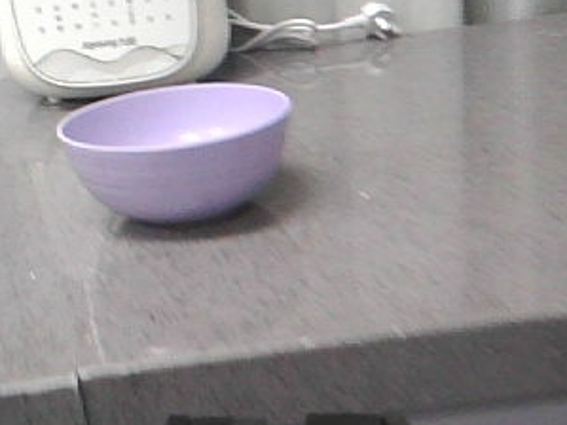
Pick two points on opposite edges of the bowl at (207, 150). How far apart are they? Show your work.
Physical size: about 11.5 cm
Edge pixels: (72, 164), (283, 143)
Apparent size = sqrt((283 - 72)^2 + (164 - 143)^2) = 212 px
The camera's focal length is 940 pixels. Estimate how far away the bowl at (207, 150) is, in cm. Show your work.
Distance from the camera = focal length * physical size / apparent size = 940 * 11.5 / 212 = 51.0 cm
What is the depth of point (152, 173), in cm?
48.2
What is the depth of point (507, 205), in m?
0.513
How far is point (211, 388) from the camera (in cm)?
39.3
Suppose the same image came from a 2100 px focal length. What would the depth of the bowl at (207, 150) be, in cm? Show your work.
Distance from the camera = focal length * physical size / apparent size = 2100 * 11.5 / 212 = 113.9 cm
